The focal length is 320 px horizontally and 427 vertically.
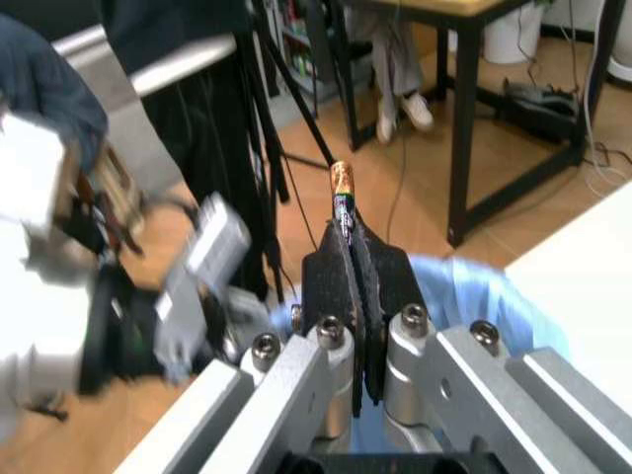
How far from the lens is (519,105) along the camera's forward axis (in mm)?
1724

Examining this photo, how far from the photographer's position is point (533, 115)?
1657 millimetres

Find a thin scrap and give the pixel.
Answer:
[343,203]

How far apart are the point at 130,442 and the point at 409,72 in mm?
1901

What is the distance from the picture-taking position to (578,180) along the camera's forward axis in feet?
4.996

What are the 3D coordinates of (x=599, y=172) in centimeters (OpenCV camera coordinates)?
(138.3, -23.6, 152.3)

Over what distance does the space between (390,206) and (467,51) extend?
79.5 cm

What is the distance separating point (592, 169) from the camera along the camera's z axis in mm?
1546

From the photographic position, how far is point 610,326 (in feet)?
0.924

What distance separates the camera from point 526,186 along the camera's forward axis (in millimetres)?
1503

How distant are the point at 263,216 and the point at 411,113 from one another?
57.61 inches

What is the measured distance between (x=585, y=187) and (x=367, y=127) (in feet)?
3.825

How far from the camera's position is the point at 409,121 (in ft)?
7.082

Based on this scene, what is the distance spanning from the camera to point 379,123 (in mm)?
2036

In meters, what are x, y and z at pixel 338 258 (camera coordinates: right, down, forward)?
(0.009, 0.006, 0.119)
